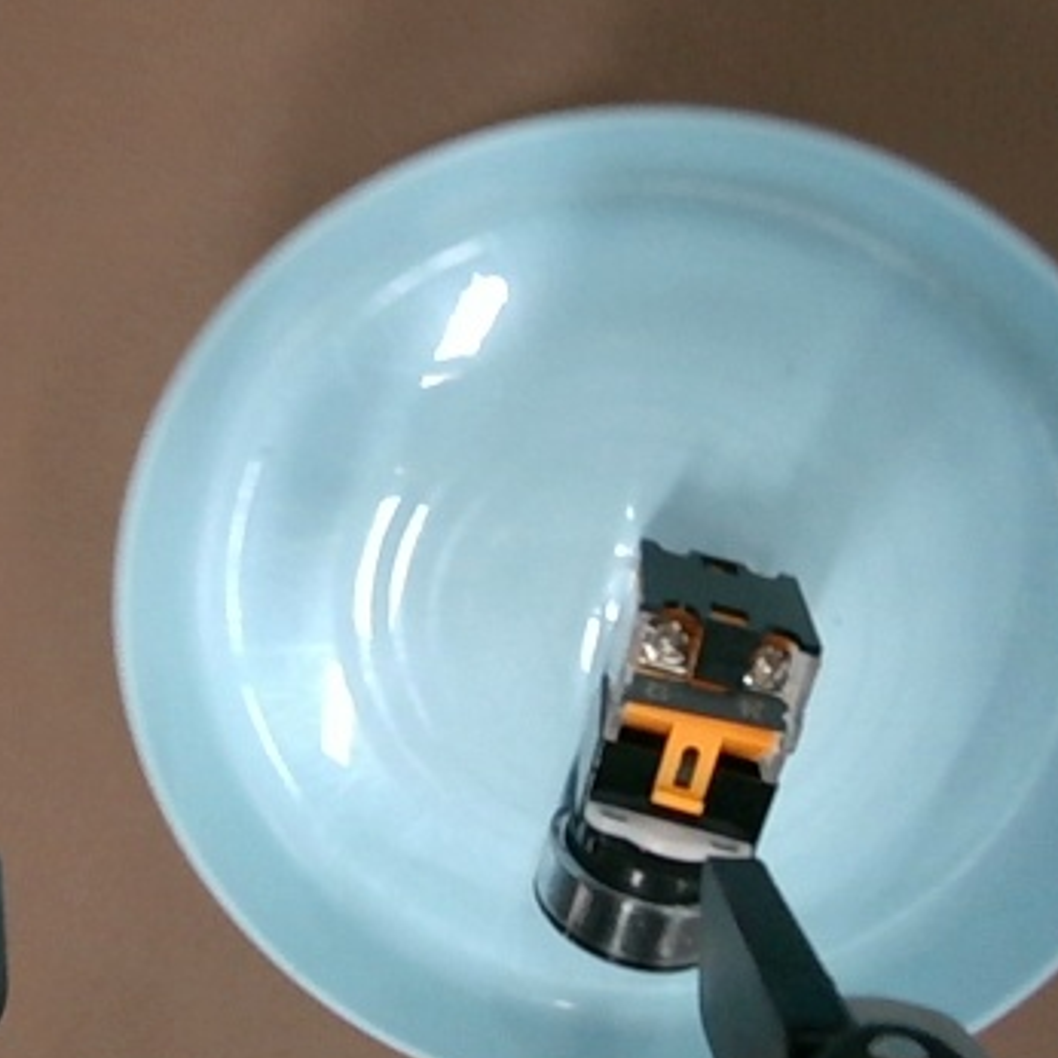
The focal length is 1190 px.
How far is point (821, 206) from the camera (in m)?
0.188
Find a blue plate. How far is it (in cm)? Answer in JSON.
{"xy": [573, 337], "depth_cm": 20.6}
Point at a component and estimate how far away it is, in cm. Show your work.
Location: (686, 750)
Edge pixels: (617, 957), (744, 568)
Apparent size = √((744 - 617)² + (957 - 568)²) = 409 px
Physical size ≈ 6.9 cm
Depth = focal length · physical size / apparent size = 1190 · 6.9 / 409 = 20.1 cm
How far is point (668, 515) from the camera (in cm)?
21.3
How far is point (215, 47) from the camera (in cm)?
20.9
